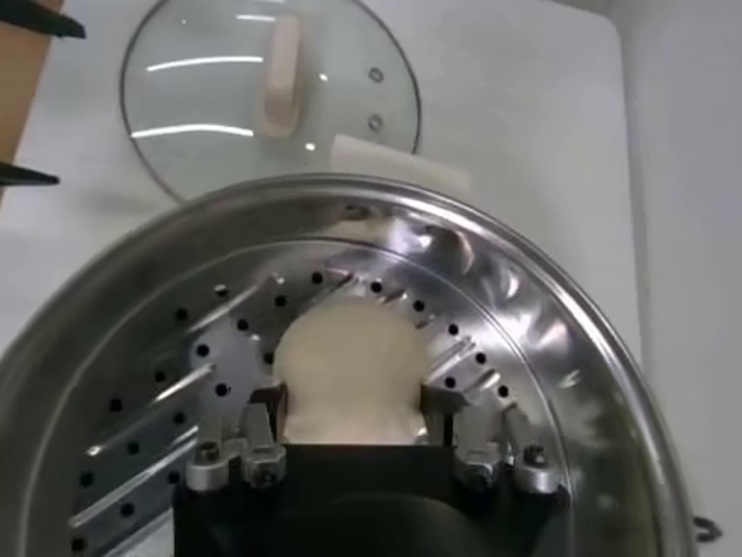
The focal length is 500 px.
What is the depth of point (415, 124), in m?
0.49
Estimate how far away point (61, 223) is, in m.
0.41
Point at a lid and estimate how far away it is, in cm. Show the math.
Pixel: (246, 117)
Edges: (123, 111), (401, 52)
Apparent span = sqrt((401 - 123)**2 + (111 - 52)**2) = 284 px
Real span ~ 28.1 cm
Distance from the camera = focal length * real span / apparent span = 500 * 28.1 / 284 = 49.5 cm
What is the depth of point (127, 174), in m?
0.43
